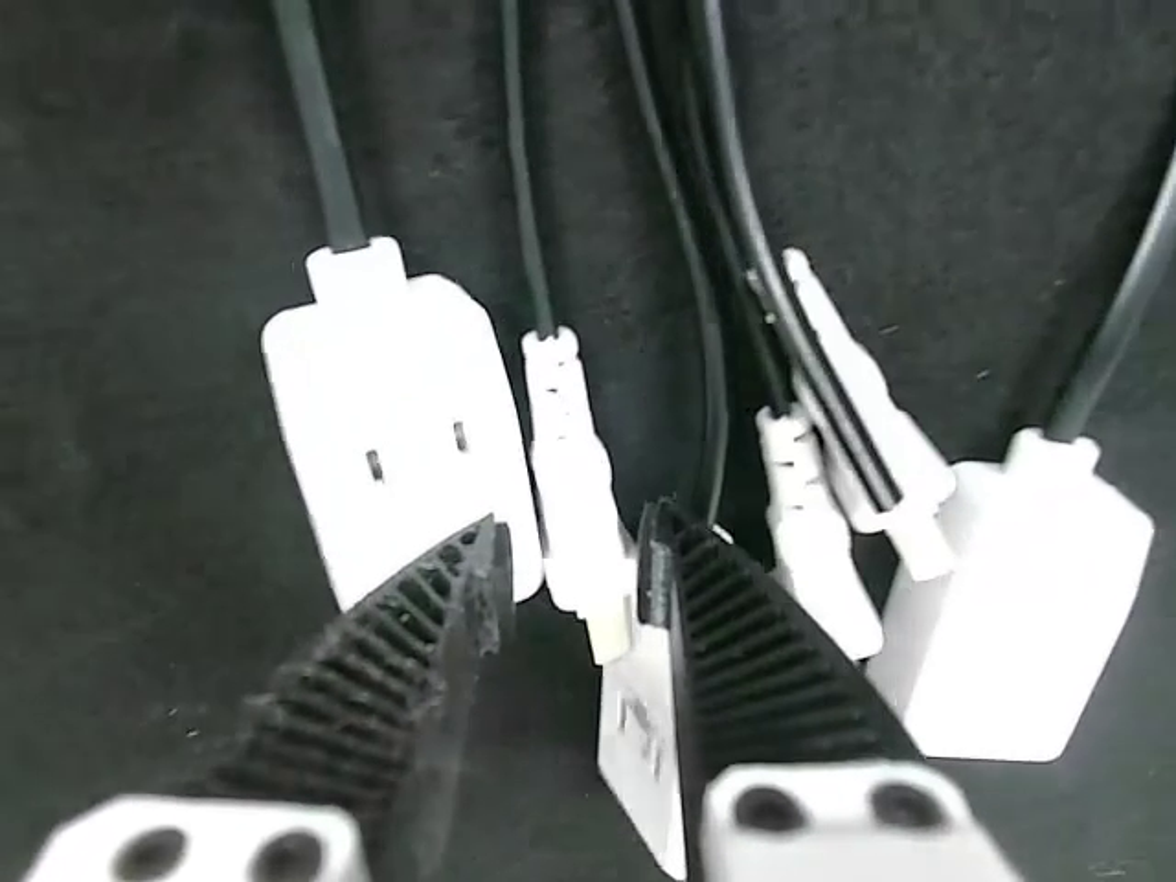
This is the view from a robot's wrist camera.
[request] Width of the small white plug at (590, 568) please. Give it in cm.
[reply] Around 1.1 centimetres.
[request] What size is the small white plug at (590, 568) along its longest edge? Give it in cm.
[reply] Around 5.3 centimetres.
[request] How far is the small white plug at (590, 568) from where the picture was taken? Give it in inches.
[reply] Around 5.1 inches.
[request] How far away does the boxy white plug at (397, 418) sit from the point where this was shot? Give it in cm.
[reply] Around 12.2 centimetres.
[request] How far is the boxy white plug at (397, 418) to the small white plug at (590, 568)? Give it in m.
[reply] Around 0.037 metres.
